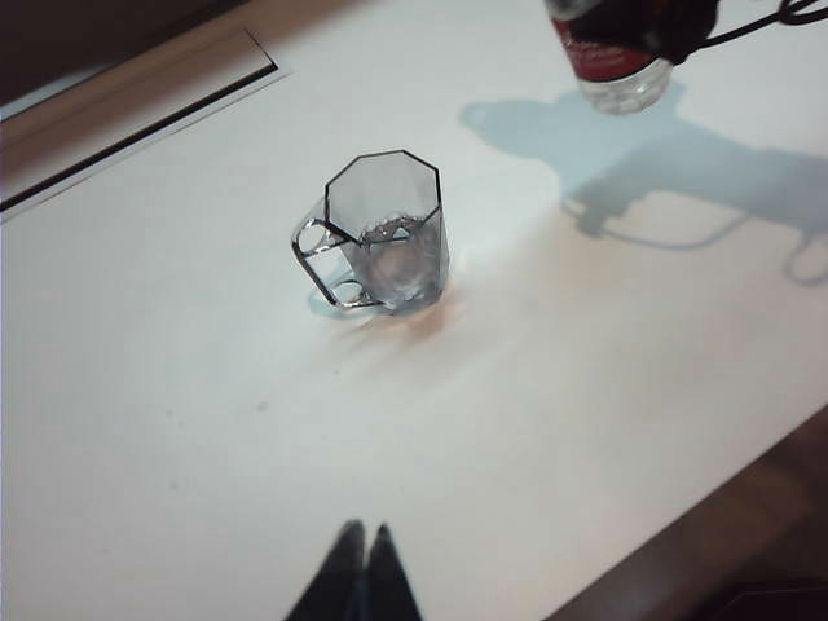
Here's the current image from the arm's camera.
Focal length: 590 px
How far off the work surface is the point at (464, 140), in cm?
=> 0.0
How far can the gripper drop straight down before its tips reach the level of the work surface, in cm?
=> 29.1
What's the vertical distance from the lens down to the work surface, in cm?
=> 39.0
